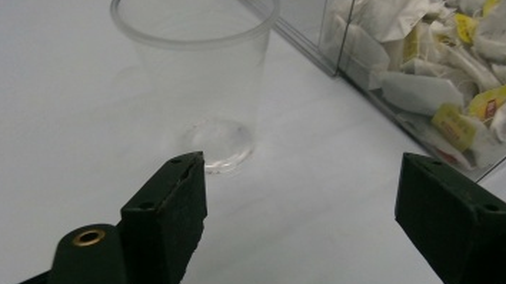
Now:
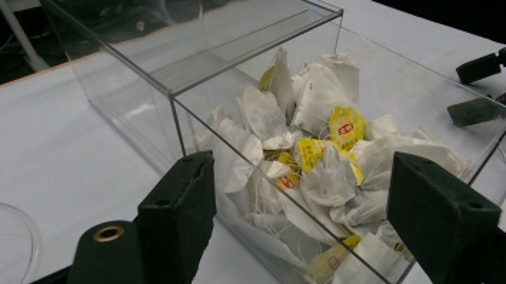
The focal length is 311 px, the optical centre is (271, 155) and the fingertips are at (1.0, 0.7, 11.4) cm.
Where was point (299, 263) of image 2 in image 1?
[458, 100]
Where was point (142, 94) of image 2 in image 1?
out of view
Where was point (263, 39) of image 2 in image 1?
out of view
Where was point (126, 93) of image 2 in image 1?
out of view
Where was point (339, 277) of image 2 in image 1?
[502, 113]
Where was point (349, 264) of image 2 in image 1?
out of view
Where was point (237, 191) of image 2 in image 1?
[398, 40]
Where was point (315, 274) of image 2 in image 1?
[472, 115]
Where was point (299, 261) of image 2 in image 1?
[459, 99]
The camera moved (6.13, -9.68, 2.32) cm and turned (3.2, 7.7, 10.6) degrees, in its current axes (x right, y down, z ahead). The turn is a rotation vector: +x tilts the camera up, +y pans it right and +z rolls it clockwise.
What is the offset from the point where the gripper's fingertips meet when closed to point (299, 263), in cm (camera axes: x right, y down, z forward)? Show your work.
Same point in image 1: (458, 100)
Lens distortion: small
Without the rotation = (458, 100) rotated by (-3.2, -7.7, -10.6) degrees = (393, 93)
Shift in y = 93 - 263 = -170 px
Pixels from centre = 93 - 155 = -62 px
Depth = (focal length * move down - pixels from centre * move ahead) / shift = (311 * (-9.68) - (-62) * 2.32) / (-170) = (-3010.48 - (-143.84)) / (-170) = -2866.64 / (-170) = 16.9 cm
Right of the camera = (x - centre x) * depth / focal length = (299 - 271) * 16.9 / 311 = 1.5 cm
Down from the camera = (y - centre y) * depth / focal length = (263 - 155) * 16.9 / 311 = 5.9 cm
From the fingertips = (right, down, depth) - fingertips = (1.5, 5.9, 16.9) - (1.0, 0.7, 11.4) = (0.5, 5.2, 5.5) cm
Between the fingers? no
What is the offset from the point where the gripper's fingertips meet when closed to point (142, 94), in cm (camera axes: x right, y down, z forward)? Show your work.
Same point in image 1: out of view, so can't triangulate
Estimated depth ~ 18.7 cm
Right of the camera = (x - centre x) * depth / focal length = (142 - 271) * 18.7 / 311 = -7.8 cm
Down from the camera = (y - centre y) * depth / focal length = (94 - 155) * 18.7 / 311 = -3.7 cm
From the fingertips = (right, down, depth) - fingertips = (-7.8, -3.7, 18.7) - (1.0, 0.7, 11.4) = (-8.8, -4.4, 7.3) cm
Between the fingers? no
